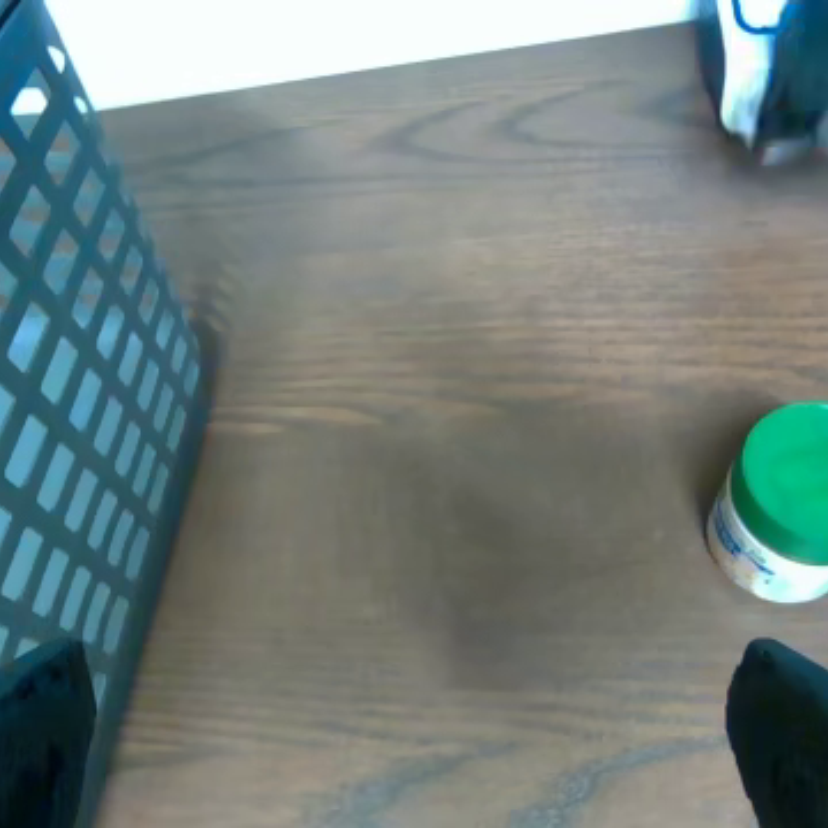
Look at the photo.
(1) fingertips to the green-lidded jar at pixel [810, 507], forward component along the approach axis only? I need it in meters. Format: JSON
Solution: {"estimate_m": 0.18}
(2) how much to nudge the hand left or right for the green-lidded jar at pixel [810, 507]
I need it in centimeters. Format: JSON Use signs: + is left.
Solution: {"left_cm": -16}
